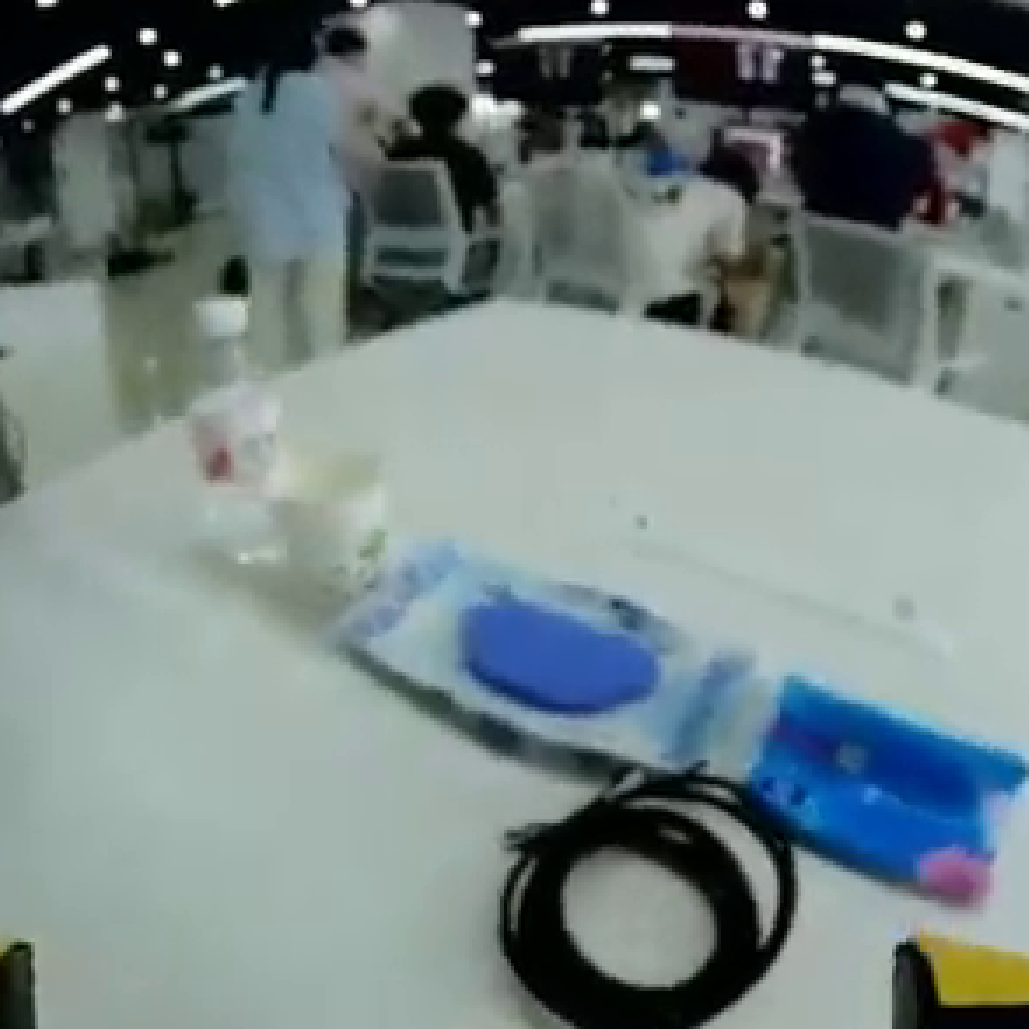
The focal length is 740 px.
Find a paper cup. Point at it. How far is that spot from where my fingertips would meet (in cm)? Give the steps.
Where the fingertips would meet: pixel (521, 933), depth ≈ 12.8 cm
Paper cup: pixel (330, 505), depth ≈ 39.2 cm
Forward = object depth - fingertip depth = 39.2 - 12.8 = 26.4 cm
Right of the fingertips ≈ -8.0 cm
Down from the fingertips ≈ -12.2 cm
Distance = sqrt(forward^2 + right^2 + down^2) = sqrt(26.4^2 + (-8.0)^2 + (-12.2)^2) = 30.2 cm
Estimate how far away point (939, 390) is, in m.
1.677
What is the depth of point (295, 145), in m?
2.123
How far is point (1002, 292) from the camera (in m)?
1.974
